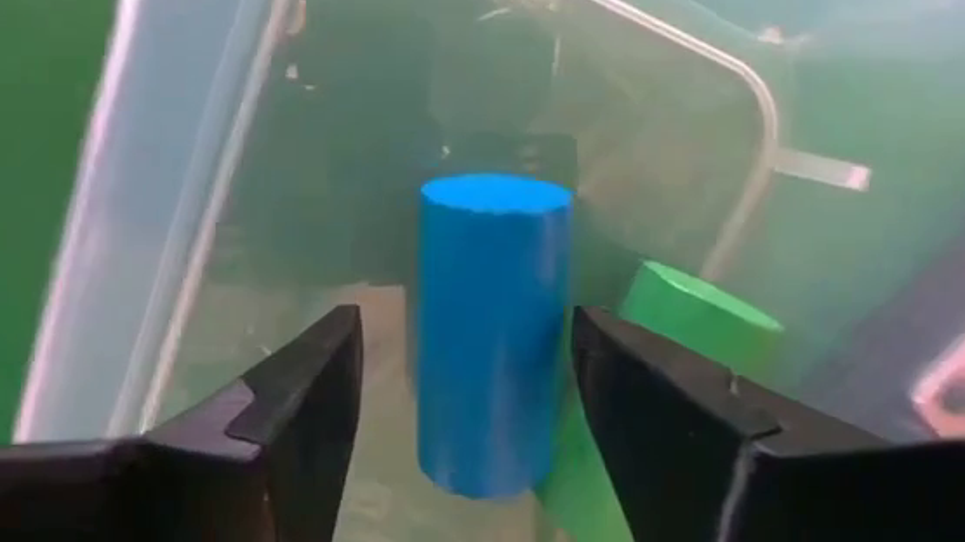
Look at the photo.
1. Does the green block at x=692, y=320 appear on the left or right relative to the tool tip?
From what I can see, right.
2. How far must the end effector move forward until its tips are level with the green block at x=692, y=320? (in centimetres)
0.7 cm ahead.
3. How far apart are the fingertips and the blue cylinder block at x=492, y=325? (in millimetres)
roughly 3 mm
